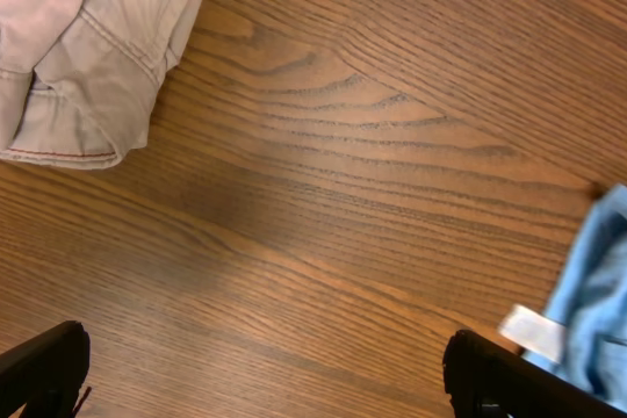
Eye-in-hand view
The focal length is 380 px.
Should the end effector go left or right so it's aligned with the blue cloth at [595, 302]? right
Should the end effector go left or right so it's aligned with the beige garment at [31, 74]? left
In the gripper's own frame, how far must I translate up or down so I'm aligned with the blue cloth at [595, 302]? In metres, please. down 0.11
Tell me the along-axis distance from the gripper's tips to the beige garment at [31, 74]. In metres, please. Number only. 0.11
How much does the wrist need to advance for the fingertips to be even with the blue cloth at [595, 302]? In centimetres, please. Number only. 15
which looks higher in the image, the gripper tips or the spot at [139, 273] the spot at [139, 273]
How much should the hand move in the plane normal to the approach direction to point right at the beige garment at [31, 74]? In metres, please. left 0.11, up 0.05
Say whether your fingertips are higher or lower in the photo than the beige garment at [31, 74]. lower
